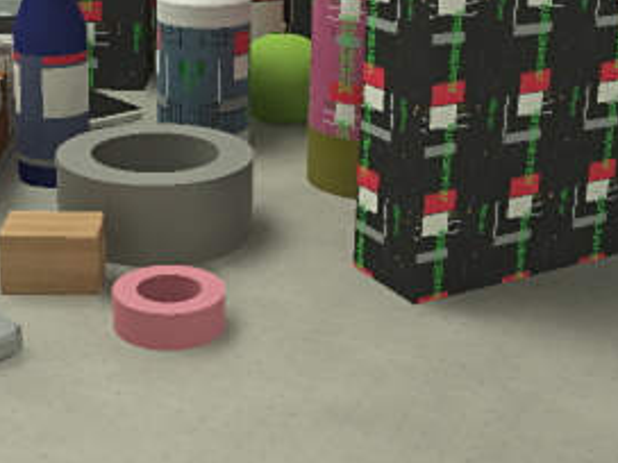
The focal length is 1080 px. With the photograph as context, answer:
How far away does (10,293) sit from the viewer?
21.73 inches

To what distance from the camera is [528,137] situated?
1.861 ft

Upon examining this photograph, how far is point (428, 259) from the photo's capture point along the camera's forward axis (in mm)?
558

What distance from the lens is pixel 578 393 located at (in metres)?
0.491

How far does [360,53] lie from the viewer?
668 millimetres

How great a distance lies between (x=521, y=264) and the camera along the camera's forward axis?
1.959 ft

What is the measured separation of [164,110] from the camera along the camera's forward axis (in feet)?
2.528
